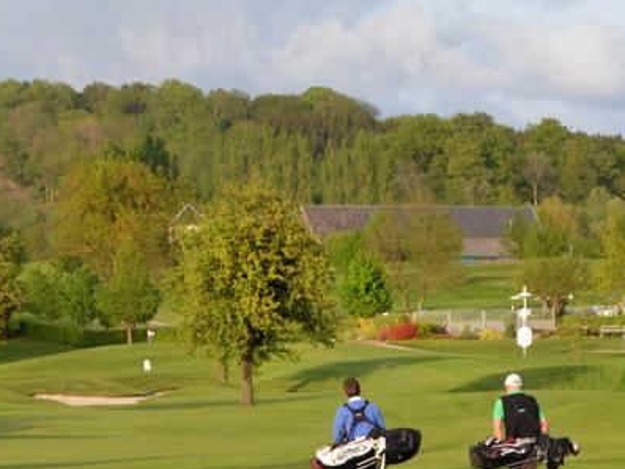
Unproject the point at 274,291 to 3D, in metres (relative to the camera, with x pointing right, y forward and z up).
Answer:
(-1.30, 54.46, -1.95)

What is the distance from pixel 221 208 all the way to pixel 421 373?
1734 centimetres

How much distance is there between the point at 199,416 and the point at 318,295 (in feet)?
29.5

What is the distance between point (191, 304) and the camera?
54817mm

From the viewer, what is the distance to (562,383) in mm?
67929

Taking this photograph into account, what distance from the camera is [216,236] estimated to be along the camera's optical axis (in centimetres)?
5384

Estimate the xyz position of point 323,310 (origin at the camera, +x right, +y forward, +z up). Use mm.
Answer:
(364, 55193, -2626)

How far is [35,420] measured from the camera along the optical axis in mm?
48733

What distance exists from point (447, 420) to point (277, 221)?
14.9 m

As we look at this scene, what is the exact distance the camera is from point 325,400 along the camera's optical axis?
5274 cm

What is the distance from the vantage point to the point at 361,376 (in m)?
69.2

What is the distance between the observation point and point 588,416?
35.4 m

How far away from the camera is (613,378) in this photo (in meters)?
70.4

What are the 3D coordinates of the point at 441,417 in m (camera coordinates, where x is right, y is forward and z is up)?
(3.32, 41.59, -4.74)

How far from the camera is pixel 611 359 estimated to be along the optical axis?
3116 inches
